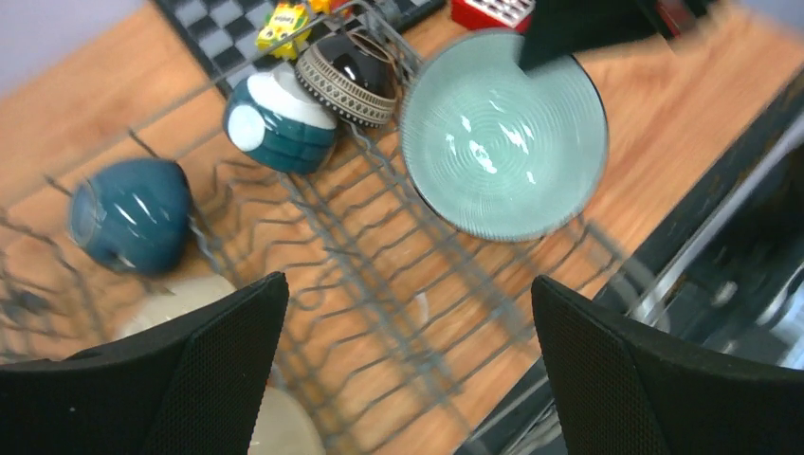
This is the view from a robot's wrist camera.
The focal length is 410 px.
A straight line from the pale green bowl at (503,128) to the rack at (409,346) would be 22.9 centimetres long.
Side to side, the width of the pale green bowl is about 11.2 centimetres.
